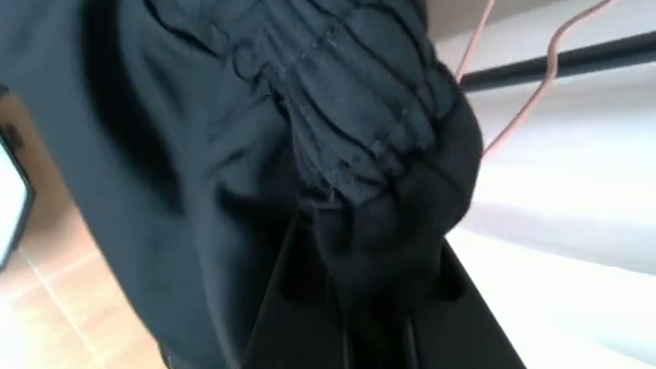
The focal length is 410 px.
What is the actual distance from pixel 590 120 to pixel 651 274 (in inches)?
8.90

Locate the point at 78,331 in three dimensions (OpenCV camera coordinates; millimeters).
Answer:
(-632, 374, 1014)

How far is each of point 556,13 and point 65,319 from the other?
47.07 inches

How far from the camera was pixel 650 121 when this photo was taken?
0.48 m

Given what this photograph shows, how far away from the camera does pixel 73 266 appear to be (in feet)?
3.25

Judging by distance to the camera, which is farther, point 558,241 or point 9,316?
point 9,316

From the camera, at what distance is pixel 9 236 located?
71.3cm

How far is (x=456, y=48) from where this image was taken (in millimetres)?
682

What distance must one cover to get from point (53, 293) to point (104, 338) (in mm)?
171

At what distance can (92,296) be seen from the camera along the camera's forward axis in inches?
40.17

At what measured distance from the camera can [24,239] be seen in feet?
3.07

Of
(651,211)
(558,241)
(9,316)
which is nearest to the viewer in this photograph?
(651,211)

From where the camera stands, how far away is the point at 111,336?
104.9 cm

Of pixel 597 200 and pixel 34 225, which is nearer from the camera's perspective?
pixel 597 200

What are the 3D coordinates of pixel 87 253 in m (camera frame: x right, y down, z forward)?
(-0.600, 0.172, 1.003)

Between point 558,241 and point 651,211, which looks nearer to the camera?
point 651,211

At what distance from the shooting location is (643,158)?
1.628 ft

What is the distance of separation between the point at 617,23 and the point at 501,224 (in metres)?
0.39

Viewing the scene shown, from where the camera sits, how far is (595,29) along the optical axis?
1.584ft

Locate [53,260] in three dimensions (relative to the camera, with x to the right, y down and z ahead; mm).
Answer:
(-665, 185, 971)

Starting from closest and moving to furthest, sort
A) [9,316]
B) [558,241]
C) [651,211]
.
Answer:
[651,211] → [558,241] → [9,316]

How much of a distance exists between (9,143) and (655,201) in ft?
3.34

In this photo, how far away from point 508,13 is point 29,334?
1.21m
